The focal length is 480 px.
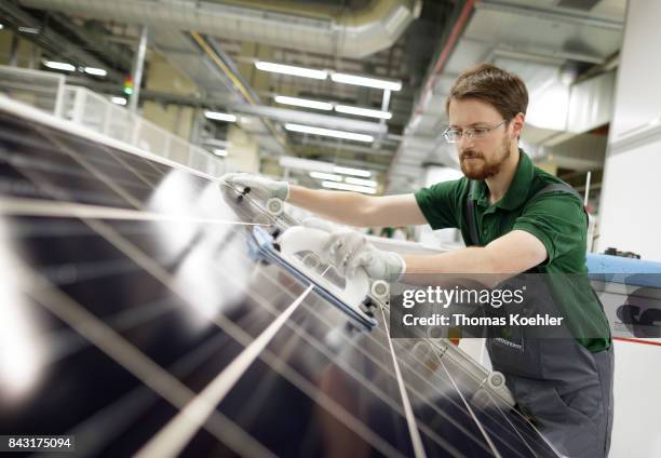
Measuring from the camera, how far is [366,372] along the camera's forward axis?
77 centimetres

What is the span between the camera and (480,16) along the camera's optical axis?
4.69m

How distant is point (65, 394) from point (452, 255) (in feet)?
3.31

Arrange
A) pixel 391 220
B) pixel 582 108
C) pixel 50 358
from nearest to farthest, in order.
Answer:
pixel 50 358
pixel 391 220
pixel 582 108

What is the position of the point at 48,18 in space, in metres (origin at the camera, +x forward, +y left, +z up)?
(10.36, 6.06, 4.51)

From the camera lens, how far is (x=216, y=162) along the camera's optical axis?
10.6 meters

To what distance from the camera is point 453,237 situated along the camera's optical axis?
1185 cm

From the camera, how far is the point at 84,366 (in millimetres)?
393

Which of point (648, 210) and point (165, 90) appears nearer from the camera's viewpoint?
point (648, 210)

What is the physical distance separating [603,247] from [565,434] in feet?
8.01

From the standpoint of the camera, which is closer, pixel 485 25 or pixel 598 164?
pixel 485 25

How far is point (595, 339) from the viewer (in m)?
1.41

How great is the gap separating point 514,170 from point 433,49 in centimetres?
944

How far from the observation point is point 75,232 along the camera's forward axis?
576mm

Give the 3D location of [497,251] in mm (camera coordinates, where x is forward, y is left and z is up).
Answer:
(1231, -426, -57)

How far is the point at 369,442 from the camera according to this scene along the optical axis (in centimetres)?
56

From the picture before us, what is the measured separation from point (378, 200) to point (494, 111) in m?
0.64

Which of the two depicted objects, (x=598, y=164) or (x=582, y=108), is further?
(x=598, y=164)

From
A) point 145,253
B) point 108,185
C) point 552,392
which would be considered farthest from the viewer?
point 552,392

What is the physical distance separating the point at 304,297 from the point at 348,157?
74.2 ft

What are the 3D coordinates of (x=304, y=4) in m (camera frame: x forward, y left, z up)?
(6.93, 0.38, 3.22)

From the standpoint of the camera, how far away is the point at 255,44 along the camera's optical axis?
12.1 m

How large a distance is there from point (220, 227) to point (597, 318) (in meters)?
1.11
